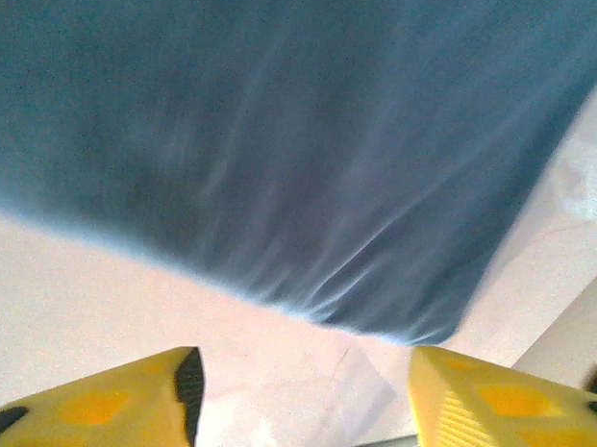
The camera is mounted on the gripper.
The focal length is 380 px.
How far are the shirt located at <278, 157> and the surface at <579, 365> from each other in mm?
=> About 665 mm apart.
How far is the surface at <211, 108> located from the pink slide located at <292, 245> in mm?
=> The camera can't see the pink slide from here.
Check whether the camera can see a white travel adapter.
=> nope
